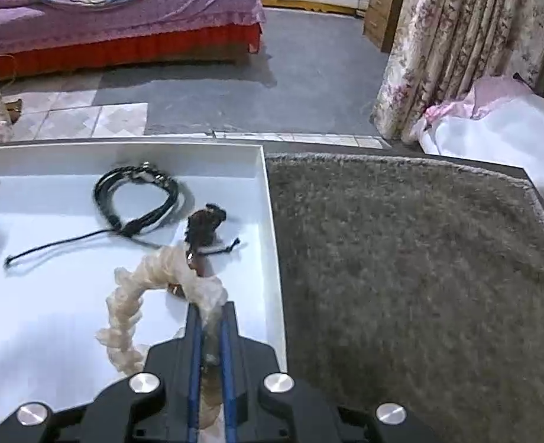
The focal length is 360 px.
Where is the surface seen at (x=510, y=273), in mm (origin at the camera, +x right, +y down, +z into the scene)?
(225, 48, 285)

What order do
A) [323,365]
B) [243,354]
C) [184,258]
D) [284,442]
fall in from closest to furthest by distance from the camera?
[284,442]
[243,354]
[184,258]
[323,365]

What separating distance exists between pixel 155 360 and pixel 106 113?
1813mm

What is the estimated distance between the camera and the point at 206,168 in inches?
11.65

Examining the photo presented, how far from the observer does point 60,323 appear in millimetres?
202

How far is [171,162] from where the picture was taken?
11.32 inches

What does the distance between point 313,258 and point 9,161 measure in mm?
276

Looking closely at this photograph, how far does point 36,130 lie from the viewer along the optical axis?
58.53 inches

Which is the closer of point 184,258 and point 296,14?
point 184,258

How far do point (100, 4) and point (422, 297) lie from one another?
2019mm

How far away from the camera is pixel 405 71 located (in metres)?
1.38

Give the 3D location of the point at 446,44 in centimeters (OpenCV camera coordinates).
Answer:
(75.4, -71.4, 126.5)

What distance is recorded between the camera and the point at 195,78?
190.9 centimetres

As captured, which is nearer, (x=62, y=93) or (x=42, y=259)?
(x=42, y=259)

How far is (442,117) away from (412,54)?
0.32 m

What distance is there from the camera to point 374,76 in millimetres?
2230

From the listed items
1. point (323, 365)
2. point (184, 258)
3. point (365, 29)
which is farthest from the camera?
point (365, 29)

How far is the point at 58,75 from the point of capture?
1.85m

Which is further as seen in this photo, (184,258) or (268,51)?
(268,51)

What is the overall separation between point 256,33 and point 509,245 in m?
1.92

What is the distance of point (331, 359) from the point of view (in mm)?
220

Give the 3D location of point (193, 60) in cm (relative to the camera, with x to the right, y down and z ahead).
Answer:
(-44.0, -96.4, 198.9)

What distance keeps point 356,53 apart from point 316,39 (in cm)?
32.0
